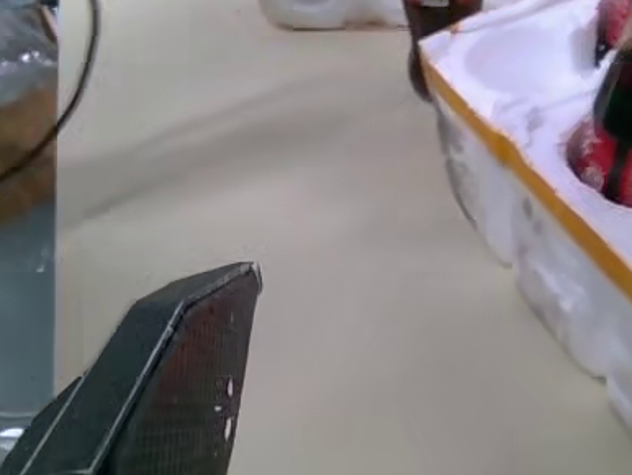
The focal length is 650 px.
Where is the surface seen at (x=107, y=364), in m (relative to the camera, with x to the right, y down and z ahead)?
(-0.022, 0.013, 0.071)

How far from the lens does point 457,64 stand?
315 mm

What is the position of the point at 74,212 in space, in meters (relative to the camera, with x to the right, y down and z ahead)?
(-0.164, -0.017, 0.466)

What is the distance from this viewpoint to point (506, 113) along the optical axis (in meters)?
0.270

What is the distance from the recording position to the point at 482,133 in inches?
11.44

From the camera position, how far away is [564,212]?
9.41 inches

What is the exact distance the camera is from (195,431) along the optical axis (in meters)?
0.076

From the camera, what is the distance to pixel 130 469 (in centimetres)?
6.2

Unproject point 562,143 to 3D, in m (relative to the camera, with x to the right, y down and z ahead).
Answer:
(0.103, -0.039, 0.261)

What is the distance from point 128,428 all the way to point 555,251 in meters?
0.226

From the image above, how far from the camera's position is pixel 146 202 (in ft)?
1.507

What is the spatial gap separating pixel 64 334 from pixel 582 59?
0.325 meters

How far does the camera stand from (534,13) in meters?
0.334

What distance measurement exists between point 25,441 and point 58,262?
0.390 meters

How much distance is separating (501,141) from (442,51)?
0.076 m

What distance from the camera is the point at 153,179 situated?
0.475 metres

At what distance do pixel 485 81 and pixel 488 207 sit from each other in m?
0.063
